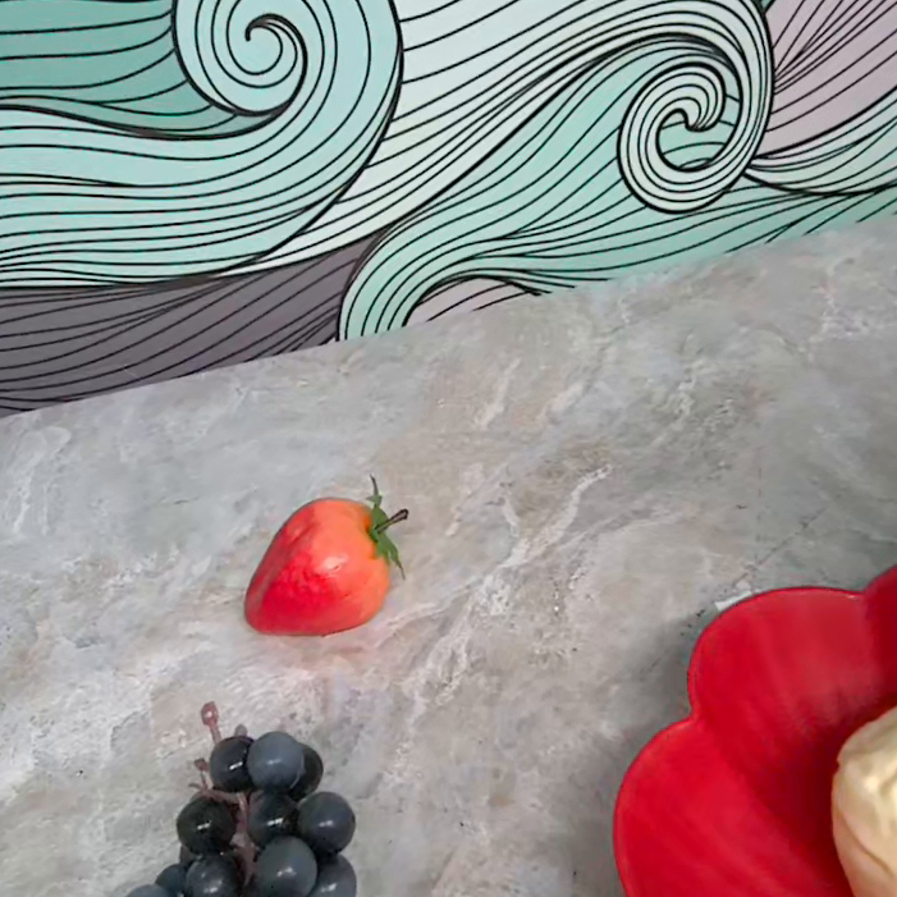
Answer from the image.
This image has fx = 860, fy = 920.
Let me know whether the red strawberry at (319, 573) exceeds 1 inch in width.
Yes.
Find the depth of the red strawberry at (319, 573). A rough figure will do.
Roughly 15 inches from the viewpoint.
